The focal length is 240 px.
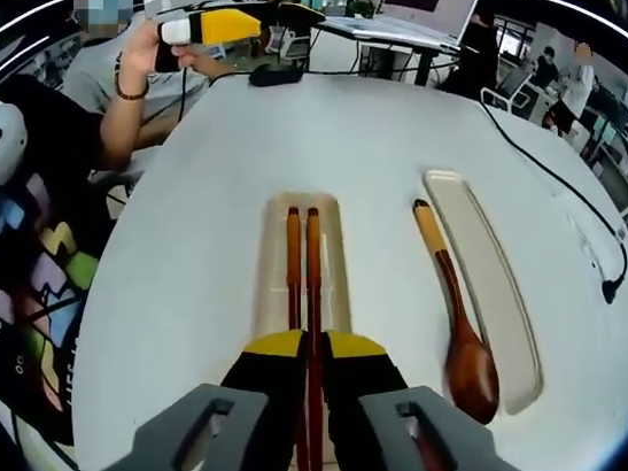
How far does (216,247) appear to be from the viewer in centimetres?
16.8

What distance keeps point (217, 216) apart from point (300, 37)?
96.56 inches

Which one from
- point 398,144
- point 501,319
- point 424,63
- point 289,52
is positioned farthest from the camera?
point 289,52

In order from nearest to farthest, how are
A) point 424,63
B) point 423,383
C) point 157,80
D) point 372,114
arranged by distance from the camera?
1. point 423,383
2. point 372,114
3. point 157,80
4. point 424,63

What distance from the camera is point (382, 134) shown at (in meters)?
0.275

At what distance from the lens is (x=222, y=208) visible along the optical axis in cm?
19.1

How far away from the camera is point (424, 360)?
0.126 meters

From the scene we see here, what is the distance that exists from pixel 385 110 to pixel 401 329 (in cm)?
31.4

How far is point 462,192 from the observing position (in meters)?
0.219

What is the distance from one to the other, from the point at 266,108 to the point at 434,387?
1.191ft

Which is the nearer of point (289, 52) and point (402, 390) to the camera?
point (402, 390)

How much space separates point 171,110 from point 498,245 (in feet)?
2.351

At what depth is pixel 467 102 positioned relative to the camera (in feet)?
1.388

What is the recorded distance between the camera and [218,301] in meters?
0.144

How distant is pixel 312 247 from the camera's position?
0.154 meters

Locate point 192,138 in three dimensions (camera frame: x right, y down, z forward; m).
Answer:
(-0.152, -0.119, 0.257)

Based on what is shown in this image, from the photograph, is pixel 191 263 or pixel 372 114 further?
pixel 372 114

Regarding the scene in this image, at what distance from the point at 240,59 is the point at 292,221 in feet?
12.599

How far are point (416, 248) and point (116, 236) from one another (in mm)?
258

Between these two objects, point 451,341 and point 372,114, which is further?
point 372,114

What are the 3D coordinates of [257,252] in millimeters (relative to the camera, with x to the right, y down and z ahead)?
(-40, 12, 168)

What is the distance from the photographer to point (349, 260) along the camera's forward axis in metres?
0.168

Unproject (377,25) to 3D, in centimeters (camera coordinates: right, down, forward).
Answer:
(13.1, -43.2, 34.9)
